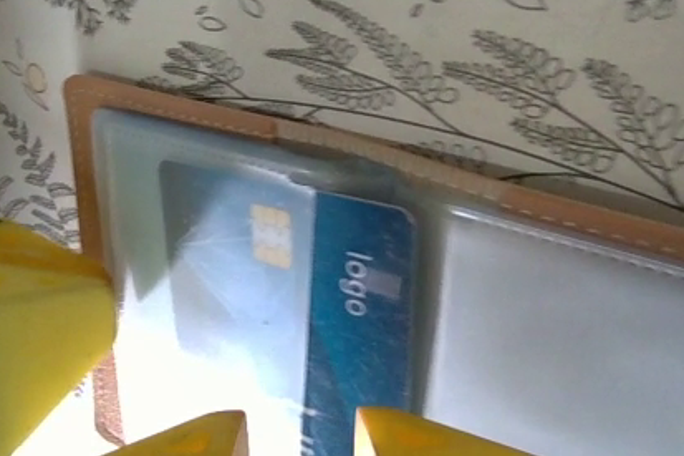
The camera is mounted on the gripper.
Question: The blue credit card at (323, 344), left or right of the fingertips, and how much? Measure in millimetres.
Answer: Right by 4 mm

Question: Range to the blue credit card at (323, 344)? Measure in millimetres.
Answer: Approx. 116 mm

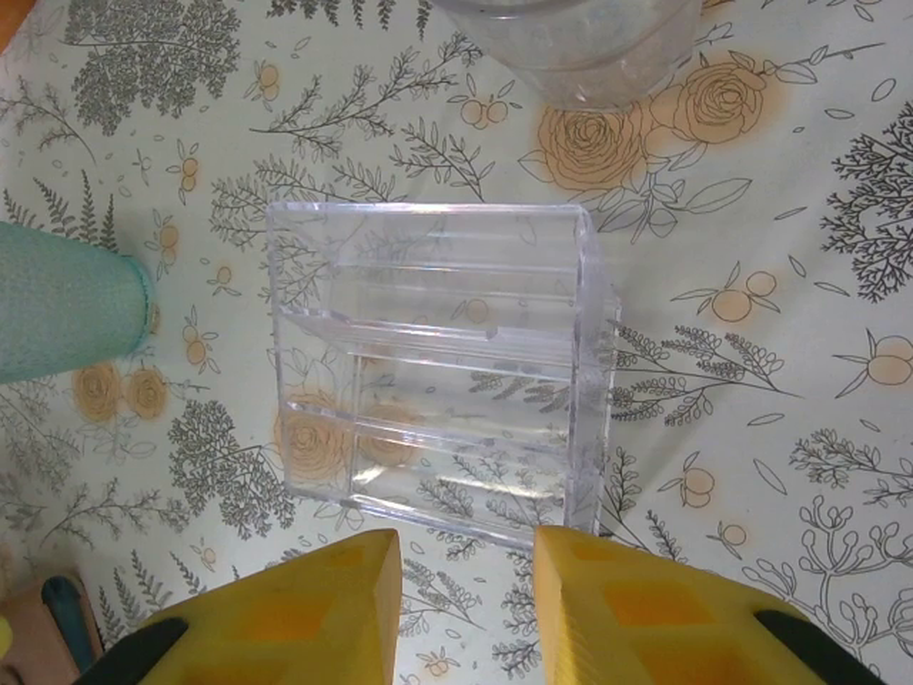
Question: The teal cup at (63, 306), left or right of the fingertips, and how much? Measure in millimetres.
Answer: Left by 173 mm

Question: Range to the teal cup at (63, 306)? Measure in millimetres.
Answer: Approx. 240 mm

